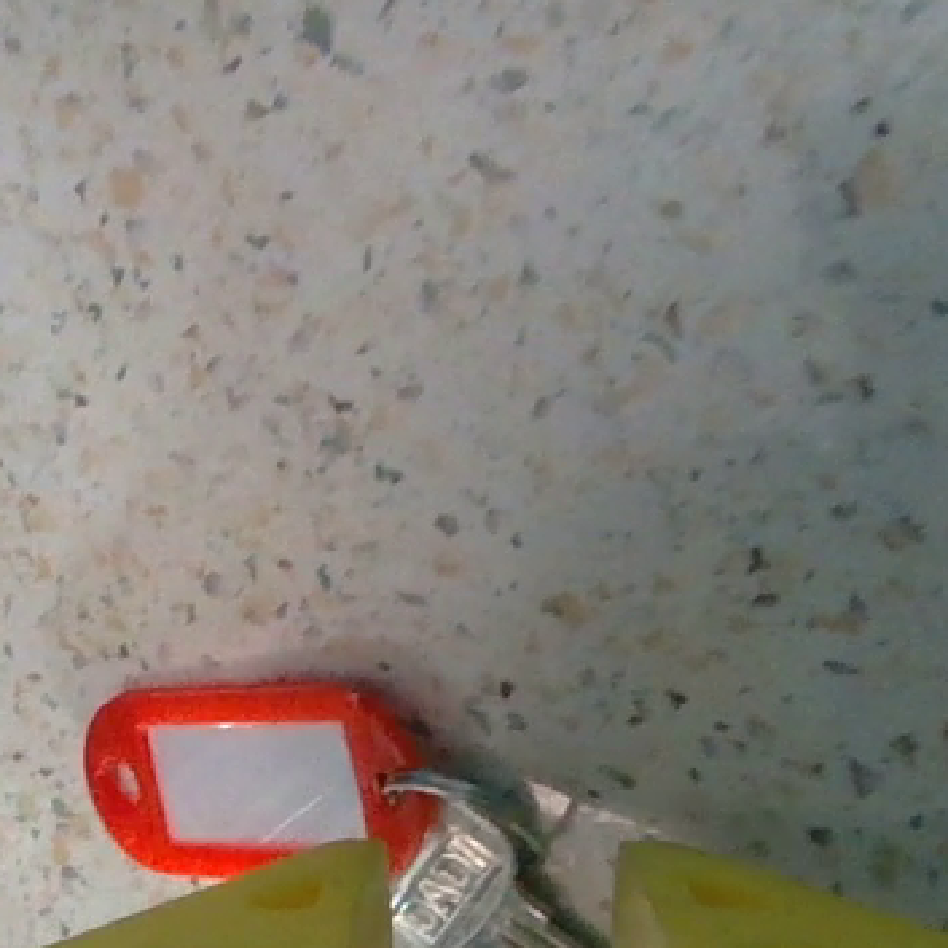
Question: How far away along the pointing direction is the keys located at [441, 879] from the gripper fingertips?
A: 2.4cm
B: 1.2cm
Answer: B

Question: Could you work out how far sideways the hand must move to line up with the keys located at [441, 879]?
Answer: left 0.6cm

